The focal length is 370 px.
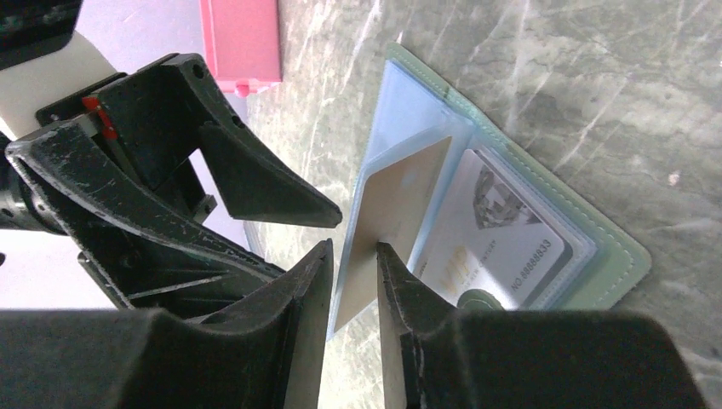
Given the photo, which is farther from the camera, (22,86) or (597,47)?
(22,86)

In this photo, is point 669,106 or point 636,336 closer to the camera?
point 636,336

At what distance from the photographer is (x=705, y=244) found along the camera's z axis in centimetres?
8.8

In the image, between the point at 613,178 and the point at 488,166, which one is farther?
the point at 488,166

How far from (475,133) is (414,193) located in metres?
0.035

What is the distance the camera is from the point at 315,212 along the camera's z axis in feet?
0.722

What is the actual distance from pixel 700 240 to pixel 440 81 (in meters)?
0.115

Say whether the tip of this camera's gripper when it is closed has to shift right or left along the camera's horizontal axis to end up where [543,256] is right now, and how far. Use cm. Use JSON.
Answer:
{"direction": "right", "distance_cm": 6.8}

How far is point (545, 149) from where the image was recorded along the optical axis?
0.125 metres

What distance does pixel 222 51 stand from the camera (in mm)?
414

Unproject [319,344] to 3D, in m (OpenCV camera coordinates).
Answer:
(-0.015, 0.043, 0.113)

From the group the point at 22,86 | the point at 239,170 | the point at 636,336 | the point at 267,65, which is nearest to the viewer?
the point at 636,336

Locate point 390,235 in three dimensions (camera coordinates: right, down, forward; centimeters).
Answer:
(1.0, 1.4, 16.1)

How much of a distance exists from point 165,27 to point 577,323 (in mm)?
713

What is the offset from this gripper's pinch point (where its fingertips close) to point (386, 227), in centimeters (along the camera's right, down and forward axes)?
(1.3, -0.8, 0.5)

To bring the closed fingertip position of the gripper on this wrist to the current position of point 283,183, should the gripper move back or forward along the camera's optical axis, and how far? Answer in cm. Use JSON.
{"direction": "forward", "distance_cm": 6.2}

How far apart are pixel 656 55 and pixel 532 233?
0.065 m

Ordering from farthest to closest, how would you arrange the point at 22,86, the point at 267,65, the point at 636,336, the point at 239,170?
the point at 267,65
the point at 239,170
the point at 22,86
the point at 636,336

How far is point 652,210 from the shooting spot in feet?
0.319

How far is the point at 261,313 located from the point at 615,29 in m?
0.118

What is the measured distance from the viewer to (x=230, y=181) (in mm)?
219

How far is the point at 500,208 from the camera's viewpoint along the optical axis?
0.145m

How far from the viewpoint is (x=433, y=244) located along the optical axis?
186 millimetres

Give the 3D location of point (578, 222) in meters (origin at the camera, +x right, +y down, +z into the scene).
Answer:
(0.067, 0.006, 0.116)

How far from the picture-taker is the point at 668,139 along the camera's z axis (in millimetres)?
93

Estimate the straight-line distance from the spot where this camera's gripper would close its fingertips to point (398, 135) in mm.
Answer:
82
